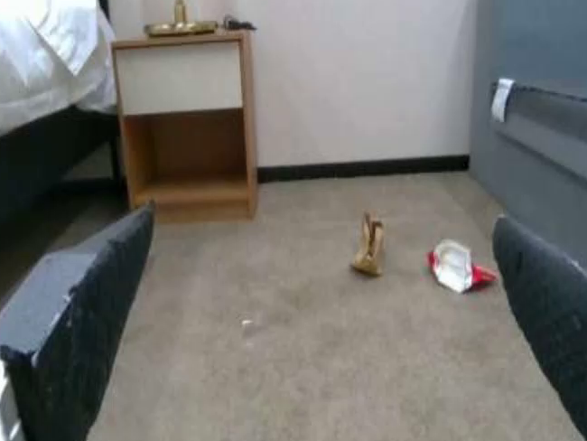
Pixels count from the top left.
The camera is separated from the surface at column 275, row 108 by 1.68 m.
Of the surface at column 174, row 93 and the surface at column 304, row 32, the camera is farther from the surface at column 304, row 32.
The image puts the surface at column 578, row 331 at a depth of 0.10 m.
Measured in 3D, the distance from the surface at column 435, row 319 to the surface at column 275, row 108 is 0.95 m.
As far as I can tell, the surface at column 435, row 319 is 0.95 m from the camera.
